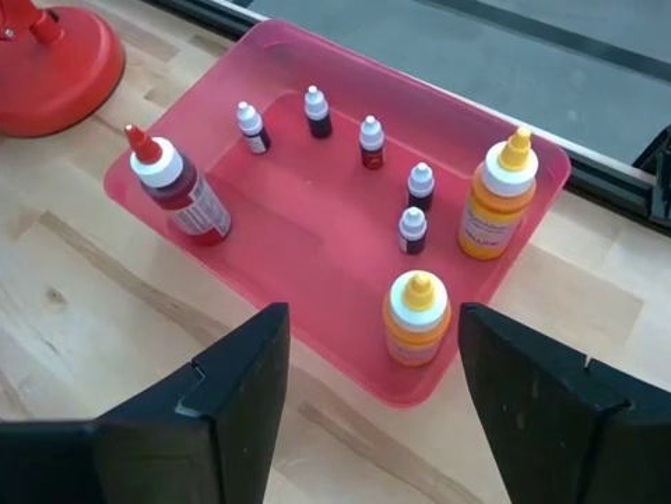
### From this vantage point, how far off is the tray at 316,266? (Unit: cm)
33.4 centimetres

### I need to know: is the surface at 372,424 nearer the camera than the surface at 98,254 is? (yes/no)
yes

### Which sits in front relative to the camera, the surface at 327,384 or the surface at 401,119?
the surface at 327,384

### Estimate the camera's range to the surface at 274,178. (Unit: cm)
37.0 centimetres

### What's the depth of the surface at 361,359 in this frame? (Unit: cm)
30.4 centimetres

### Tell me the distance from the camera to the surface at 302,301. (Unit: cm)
32.5 centimetres

